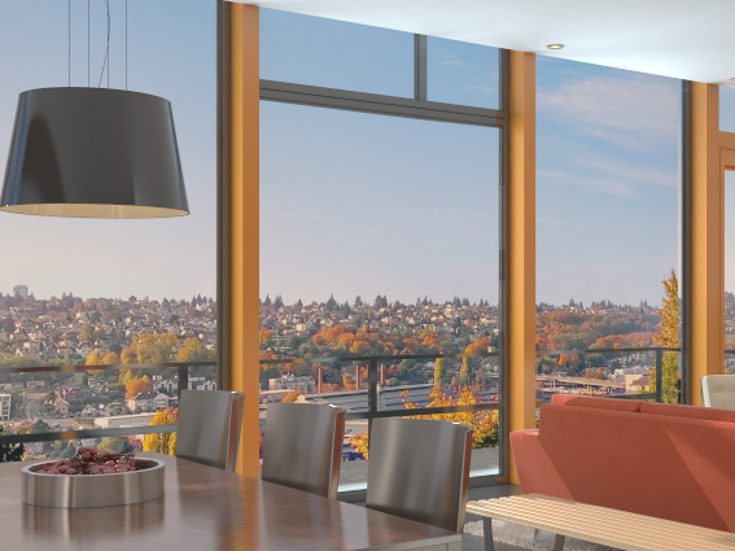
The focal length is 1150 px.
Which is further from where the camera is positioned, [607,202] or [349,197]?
[607,202]

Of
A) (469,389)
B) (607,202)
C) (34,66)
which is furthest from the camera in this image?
(607,202)

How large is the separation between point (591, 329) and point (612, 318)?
0.78 ft

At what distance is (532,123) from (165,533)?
5.83 metres

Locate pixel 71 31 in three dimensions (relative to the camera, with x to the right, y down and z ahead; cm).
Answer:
(-168, -139, 680)

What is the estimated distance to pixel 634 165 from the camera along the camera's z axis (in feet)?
30.0

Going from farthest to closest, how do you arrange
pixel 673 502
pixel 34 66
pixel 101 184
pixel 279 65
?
pixel 279 65
pixel 34 66
pixel 673 502
pixel 101 184

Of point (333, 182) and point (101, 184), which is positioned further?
point (333, 182)

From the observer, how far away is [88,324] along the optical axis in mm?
6805

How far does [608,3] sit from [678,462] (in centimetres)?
311

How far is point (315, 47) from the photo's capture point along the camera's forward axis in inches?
300

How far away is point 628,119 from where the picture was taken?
9118mm

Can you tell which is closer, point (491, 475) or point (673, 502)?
point (673, 502)

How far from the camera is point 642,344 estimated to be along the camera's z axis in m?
9.15

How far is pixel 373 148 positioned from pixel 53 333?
246 centimetres

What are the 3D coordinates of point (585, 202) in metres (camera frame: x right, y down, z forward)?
(1.69, -0.57, 8.85)

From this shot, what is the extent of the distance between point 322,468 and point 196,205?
138 inches

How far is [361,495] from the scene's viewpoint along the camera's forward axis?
303 inches

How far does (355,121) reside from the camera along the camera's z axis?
7.78 metres

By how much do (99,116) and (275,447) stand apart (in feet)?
4.32

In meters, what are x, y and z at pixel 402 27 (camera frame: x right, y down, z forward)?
(0.24, -1.64, 7.67)

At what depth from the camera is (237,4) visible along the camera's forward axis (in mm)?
7204

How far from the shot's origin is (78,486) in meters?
3.47
